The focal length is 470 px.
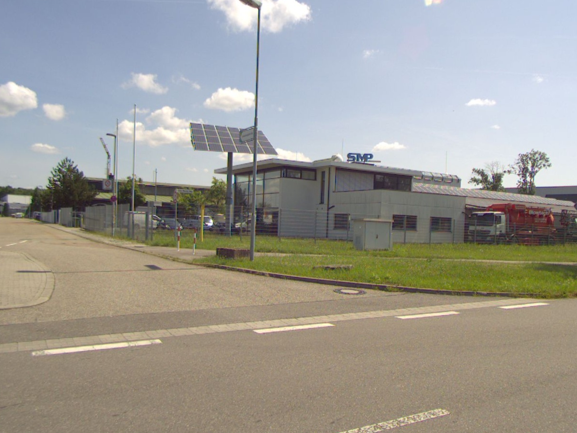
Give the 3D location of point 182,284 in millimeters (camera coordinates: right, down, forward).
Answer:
(-2429, 1509, 10793)

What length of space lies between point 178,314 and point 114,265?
653 cm

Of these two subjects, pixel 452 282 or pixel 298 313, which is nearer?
pixel 298 313

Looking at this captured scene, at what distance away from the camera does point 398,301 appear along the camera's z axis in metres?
10.1

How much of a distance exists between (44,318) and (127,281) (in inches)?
134

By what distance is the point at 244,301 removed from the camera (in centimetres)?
939

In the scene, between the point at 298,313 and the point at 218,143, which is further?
the point at 218,143

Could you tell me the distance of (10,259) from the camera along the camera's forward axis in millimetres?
13669

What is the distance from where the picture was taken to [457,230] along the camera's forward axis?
4337cm

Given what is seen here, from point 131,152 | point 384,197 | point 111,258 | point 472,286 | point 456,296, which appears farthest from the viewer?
point 384,197

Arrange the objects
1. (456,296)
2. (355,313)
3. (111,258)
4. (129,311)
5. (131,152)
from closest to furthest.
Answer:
1. (129,311)
2. (355,313)
3. (456,296)
4. (111,258)
5. (131,152)

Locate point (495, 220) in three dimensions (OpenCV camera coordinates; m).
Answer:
(17.45, 0.29, 39.79)

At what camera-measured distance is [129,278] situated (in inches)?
450

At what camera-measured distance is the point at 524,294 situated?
11.8m

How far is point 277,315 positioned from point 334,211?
1397 inches

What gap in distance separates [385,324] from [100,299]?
17.4 ft

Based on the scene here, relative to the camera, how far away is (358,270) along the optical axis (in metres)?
12.7

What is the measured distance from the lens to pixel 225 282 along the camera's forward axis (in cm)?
1139

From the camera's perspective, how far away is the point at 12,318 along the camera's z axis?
7.27m

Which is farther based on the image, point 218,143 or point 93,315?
point 218,143

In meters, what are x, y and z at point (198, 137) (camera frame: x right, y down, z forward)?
(-6.73, -5.64, 35.42)

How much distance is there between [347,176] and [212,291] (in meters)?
35.7

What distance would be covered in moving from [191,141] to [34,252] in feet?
63.7
